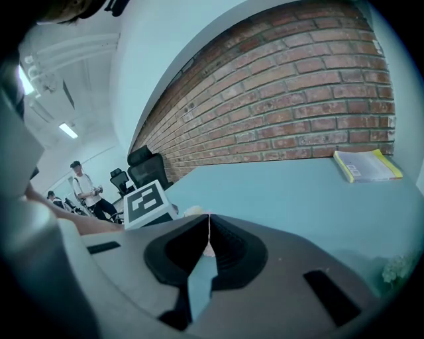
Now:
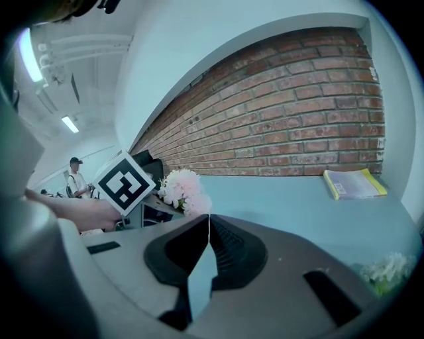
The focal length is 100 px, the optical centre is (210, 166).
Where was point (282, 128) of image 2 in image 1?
[285, 106]
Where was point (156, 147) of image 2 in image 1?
[154, 142]
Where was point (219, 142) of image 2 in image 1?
[217, 128]
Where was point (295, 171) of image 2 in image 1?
[302, 154]
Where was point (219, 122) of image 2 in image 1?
[216, 106]
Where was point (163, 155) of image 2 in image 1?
[162, 148]
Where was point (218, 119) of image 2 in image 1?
[214, 103]
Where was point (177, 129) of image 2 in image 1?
[173, 119]
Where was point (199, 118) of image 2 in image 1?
[194, 105]
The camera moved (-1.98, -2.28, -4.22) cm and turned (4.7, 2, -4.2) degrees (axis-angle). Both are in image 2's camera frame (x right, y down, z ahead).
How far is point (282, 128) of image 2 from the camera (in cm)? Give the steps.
In image 1: (285, 106)
Lens distortion: too large to triangulate
Depth ~ 38.9 cm
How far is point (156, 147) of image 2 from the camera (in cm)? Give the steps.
In image 1: (154, 142)
Lens distortion: too large to triangulate
Depth ~ 126.3 cm
